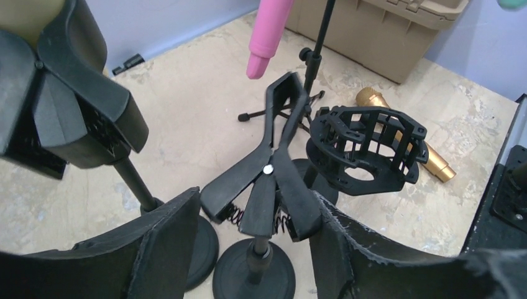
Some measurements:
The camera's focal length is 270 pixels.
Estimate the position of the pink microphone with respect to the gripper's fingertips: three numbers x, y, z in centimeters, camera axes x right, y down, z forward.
(1.0, -15.1, 13.4)
